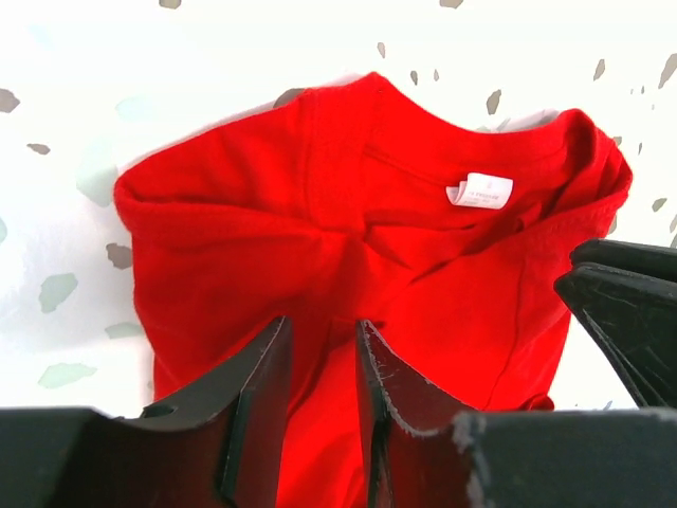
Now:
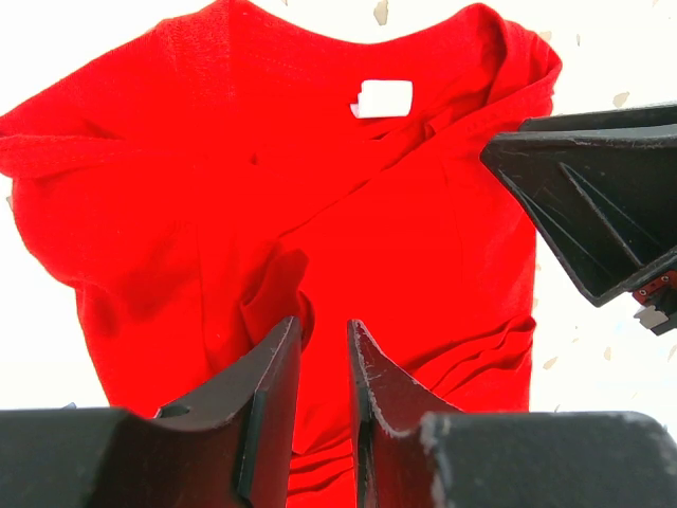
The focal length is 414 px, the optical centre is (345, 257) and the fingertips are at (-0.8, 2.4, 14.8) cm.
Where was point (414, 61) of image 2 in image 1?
[515, 157]
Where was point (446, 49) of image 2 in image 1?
[546, 150]
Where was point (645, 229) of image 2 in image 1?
out of view
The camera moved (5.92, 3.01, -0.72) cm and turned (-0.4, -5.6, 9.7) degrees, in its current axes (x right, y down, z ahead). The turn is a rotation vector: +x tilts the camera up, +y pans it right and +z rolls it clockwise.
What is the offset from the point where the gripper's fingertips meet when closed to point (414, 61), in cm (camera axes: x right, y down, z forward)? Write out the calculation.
Same point in image 1: (515, 157)
Lens distortion: small
Corrected for the turn = (515, 157) rotated by (0.4, 5.6, -9.7) degrees = (544, 117)
Parallax in x = 544 - 414 = 130 px
Pixels from centre = 544 - 345 = 199 px
Depth = (focal length * move right - pixels from centre * move ahead) / parallax = (414 * 5.92 - 199 * (-0.72)) / 130 = (2450.88 - (-143.28)) / 130 = 2594.16 / 130 = 20.0 cm
Right of the camera = (x - centre x) * depth / focal length = (414 - 345) * 20.0 / 414 = 3.3 cm
Down from the camera = (y - centre y) * depth / focal length = (61 - 257) * 20.0 / 414 = -9.5 cm
Offset = (right, down, depth) - fingertips = (3.3, -9.5, 20.0) - (-0.8, 2.4, 14.8) = (4.1, -11.9, 5.2) cm
If I closed now, would that point be between the fingertips? no
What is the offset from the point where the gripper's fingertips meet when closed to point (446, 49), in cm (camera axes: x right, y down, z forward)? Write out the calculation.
Same point in image 1: (546, 150)
Lens distortion: small
Corrected for the turn = (546, 150) rotated by (0.4, 5.6, -9.7) degrees = (576, 104)
Parallax in x = 576 - 446 = 130 px
Pixels from centre = 576 - 345 = 231 px
Depth = (focal length * move right - pixels from centre * move ahead) / parallax = (414 * 5.92 - 231 * (-0.72)) / 130 = (2450.88 - (-166.32)) / 130 = 2617.2 / 130 = 20.1 cm
Right of the camera: about 5.0 cm
Down from the camera: about -10.2 cm
Offset = (right, down, depth) - fingertips = (5.0, -10.2, 20.1) - (-0.8, 2.4, 14.8) = (5.8, -12.6, 5.3) cm
If I closed now, would that point be between the fingertips? no
